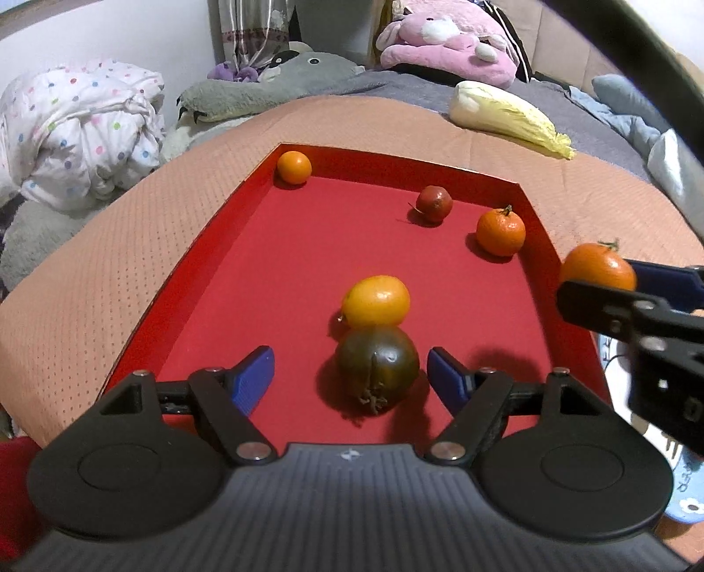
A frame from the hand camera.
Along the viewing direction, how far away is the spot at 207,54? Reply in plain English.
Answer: The distance from the camera to the spot at 207,54 comes out to 1142 mm.
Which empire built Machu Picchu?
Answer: The Inca Empire
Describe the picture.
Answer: A black gripper with blue pads reaches over a red tray holding several small round fruits, with a cabbage and plush toys behind it.
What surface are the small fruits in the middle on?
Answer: They are on a flat red surface with raised edges, like a shallow tray.
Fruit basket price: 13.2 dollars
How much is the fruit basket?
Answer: The fruit basket costs 13.2 dollars.
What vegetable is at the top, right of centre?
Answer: Cabbage
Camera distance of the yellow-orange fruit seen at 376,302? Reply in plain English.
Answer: The camera is separated from the yellow-orange fruit seen at 376,302 by 170 mm.
